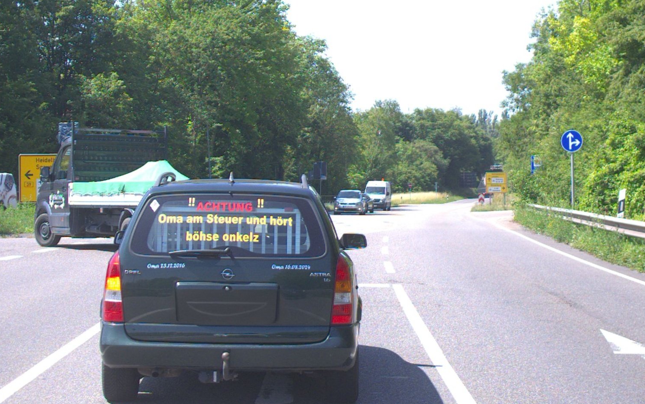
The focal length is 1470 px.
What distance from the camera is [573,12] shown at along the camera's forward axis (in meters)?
61.1

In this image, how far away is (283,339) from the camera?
28.5 feet

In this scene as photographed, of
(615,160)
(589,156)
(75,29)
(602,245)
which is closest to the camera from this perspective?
(602,245)

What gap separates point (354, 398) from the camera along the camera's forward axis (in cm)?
926

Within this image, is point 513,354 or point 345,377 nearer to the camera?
point 345,377

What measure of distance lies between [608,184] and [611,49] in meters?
13.1

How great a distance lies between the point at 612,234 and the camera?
95.6ft

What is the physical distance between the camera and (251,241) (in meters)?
9.48

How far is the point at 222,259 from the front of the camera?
878cm

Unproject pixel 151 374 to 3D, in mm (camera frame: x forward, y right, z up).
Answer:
(8854, -1029, -1027)

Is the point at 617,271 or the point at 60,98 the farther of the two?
the point at 60,98

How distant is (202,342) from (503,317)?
302 inches

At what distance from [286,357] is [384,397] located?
156cm

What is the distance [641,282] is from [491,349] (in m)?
9.15

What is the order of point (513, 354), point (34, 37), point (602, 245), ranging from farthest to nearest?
1. point (34, 37)
2. point (602, 245)
3. point (513, 354)

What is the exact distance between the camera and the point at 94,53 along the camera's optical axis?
73347 millimetres

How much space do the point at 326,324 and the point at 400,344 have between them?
4.46 m

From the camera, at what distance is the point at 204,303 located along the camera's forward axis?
880 centimetres

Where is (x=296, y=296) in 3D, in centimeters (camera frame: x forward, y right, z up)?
(875, -16, -55)

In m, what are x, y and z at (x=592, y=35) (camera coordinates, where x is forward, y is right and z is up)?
(53.61, 9.82, 6.02)

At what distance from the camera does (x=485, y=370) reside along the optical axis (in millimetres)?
11536

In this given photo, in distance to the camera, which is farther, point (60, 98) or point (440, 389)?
point (60, 98)

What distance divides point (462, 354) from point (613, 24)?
1442 inches
